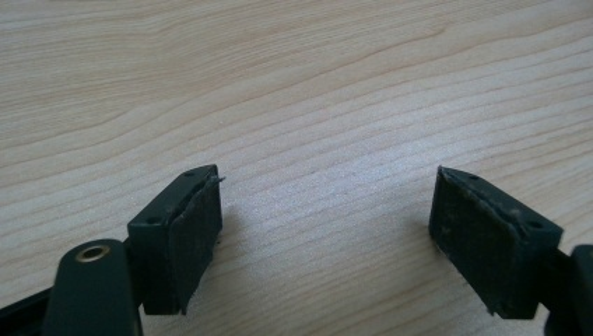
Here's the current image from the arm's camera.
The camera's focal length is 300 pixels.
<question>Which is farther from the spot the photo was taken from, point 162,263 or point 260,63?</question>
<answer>point 260,63</answer>
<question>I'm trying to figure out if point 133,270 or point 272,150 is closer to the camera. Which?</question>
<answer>point 133,270</answer>
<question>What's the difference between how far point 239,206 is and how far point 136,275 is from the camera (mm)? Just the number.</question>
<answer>54</answer>
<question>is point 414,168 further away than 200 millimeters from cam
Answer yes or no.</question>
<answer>No</answer>
